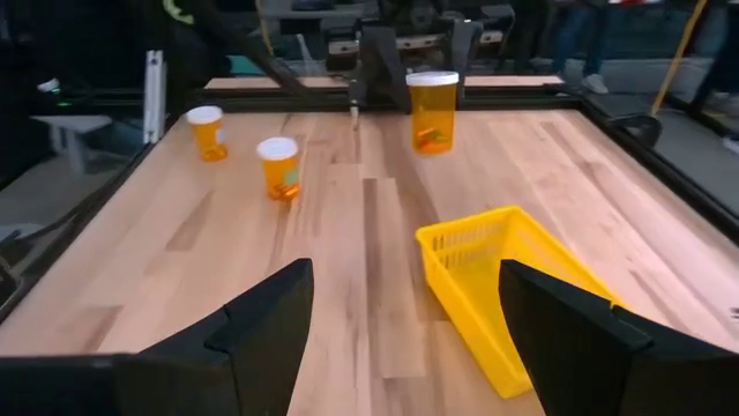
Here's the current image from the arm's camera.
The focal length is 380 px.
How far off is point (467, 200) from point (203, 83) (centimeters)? About 57.5 cm.
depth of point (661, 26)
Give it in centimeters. About 302.3 cm.
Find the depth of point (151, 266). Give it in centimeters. About 37.5 cm.
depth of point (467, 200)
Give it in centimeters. About 47.0 cm.
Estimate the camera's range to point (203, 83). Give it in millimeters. About 733 mm.
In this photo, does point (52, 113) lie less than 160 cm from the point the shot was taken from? Yes.
